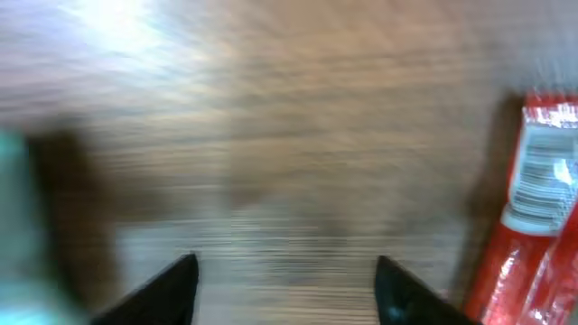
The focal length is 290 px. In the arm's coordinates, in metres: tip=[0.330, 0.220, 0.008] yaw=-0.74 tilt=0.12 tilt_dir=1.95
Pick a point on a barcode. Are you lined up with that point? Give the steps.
Barcode: at (545, 188)
Where the gripper would land: (290, 238)
Offset right in the picture ≈ 0.071 m
Offset up in the picture ≈ 0.030 m
Picture right, in the arm's axes = (cos(yaw), sin(yaw)) = (cos(-0.74), sin(-0.74)) = (0.738, -0.674)
Picture up, in the arm's axes = (-sin(yaw), cos(yaw)) = (0.674, 0.738)
Move = offset right * picture right + offset up * picture up = 0.071 * (0.738, -0.674) + 0.030 * (0.674, 0.738) = (0.073, -0.026) m
New position = tip + move = (0.330, 0.220) + (0.073, -0.026) = (0.403, 0.194) m
Length of the move = sqrt(0.073^2 + (-0.026)^2) = 0.077 m
Lined up (within 0.02 m)? 0.077 >= 0.02, so no
